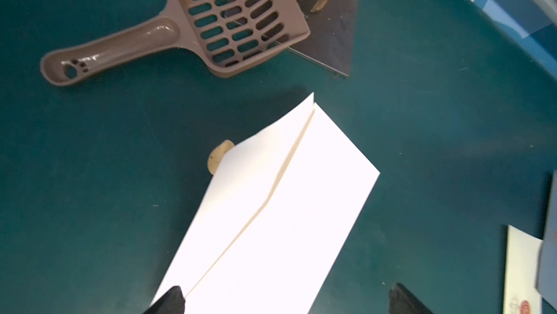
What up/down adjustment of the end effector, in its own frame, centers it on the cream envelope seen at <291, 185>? Down 3.2 cm
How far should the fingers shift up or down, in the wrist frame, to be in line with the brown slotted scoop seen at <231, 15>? Up 10.6 cm
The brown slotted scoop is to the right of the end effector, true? Nope
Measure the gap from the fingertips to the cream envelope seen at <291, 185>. Around 12.3 cm
